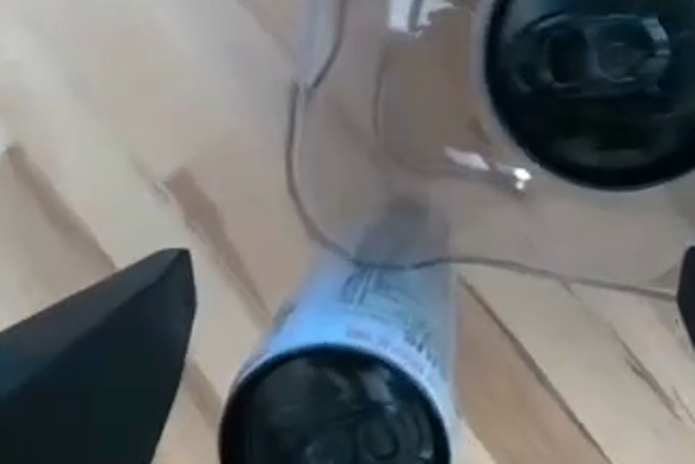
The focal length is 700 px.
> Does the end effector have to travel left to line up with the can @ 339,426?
yes
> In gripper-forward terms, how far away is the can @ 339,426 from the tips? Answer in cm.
About 3.5 centimetres.
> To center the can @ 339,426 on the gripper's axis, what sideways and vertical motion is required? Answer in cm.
Left: 2.0 centimetres / down: 6.0 centimetres.
